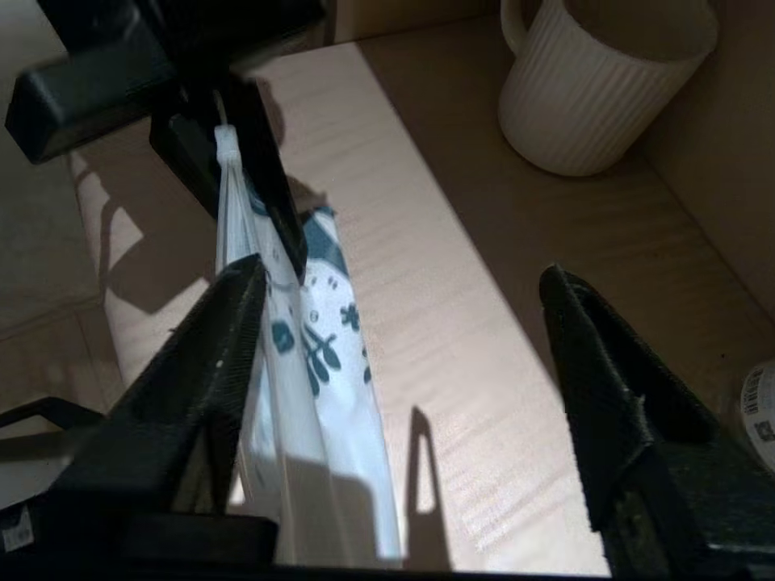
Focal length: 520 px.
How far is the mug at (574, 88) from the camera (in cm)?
29.2
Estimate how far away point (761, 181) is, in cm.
29.4
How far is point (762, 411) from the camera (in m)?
0.246
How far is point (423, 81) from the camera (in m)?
0.368
